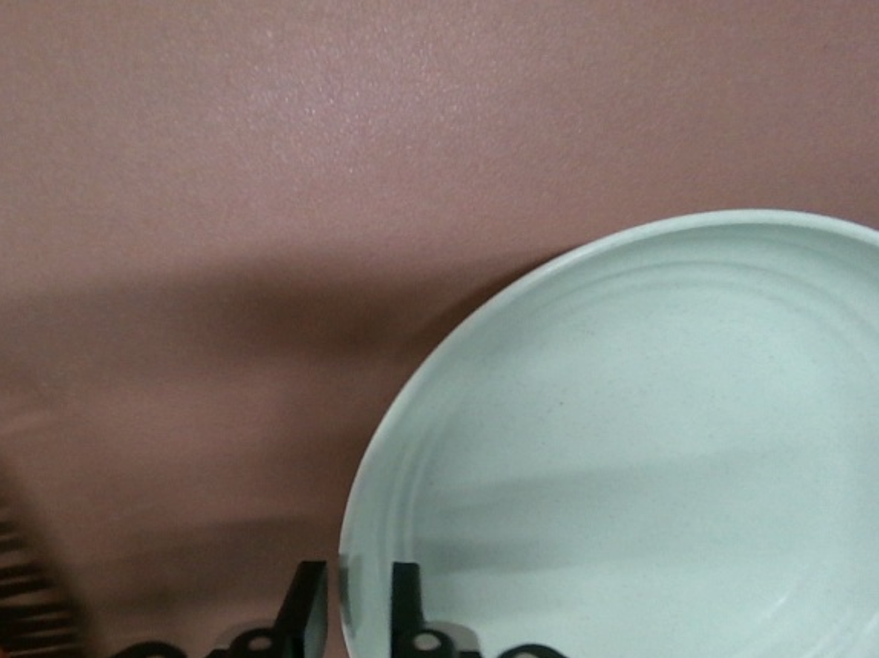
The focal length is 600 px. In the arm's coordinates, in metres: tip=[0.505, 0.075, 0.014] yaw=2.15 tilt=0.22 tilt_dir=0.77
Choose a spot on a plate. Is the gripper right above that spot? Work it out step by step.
Plate: at (625, 470)
Spot straight below the gripper: (356, 598)
Gap right in the picture ≈ 0.082 m
Gap up in the picture ≈ 0.025 m
Picture right, in the arm's axes = (cos(yaw), sin(yaw)) = (cos(2.15), sin(2.15)) = (-0.547, 0.837)
Picture up, in the arm's axes = (-sin(yaw), cos(yaw)) = (-0.837, -0.547)
Move = gap right × picture right + gap up × picture up = 0.082 × (-0.547, 0.837) + 0.025 × (-0.837, -0.547) = (-0.066, 0.055) m
Goal = tip + move = (0.505, 0.075) + (-0.066, 0.055) = (0.439, 0.130) m
Length of the move = √((-0.066)² + 0.055²) = 0.086 m
Lined up (within 0.02 m)? 0.086 ≥ 0.02, so no
